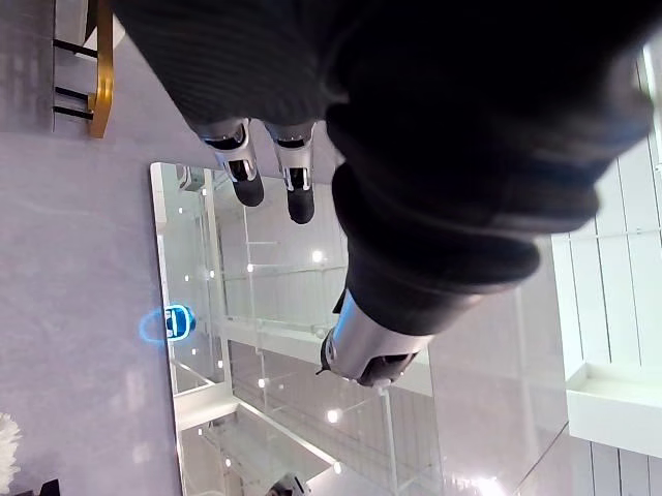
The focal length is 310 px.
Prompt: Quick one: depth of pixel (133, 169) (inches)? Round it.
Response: 16 inches

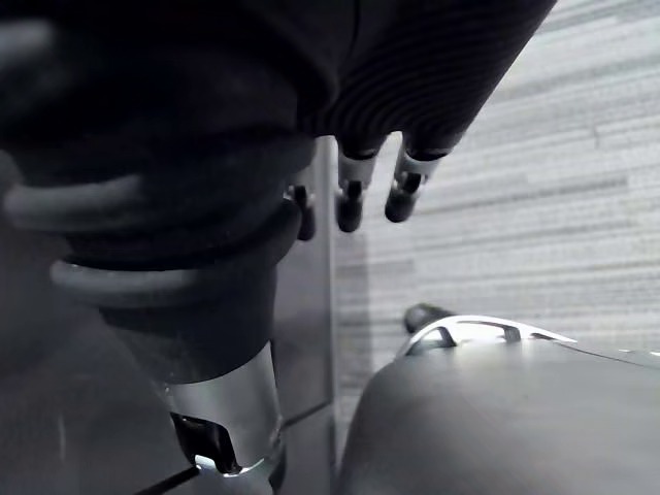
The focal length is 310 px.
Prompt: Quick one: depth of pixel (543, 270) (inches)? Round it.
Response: 20 inches

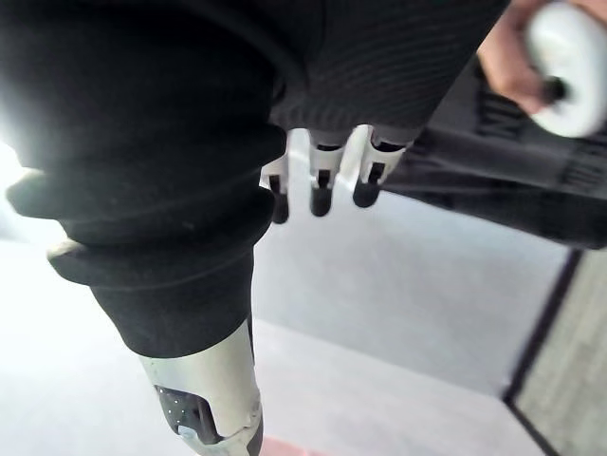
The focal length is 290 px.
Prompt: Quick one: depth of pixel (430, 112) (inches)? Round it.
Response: 3 inches

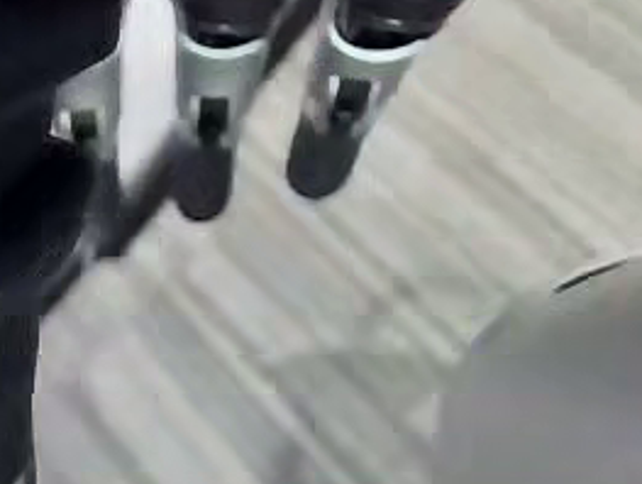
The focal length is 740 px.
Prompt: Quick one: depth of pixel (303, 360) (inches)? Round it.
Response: 25 inches

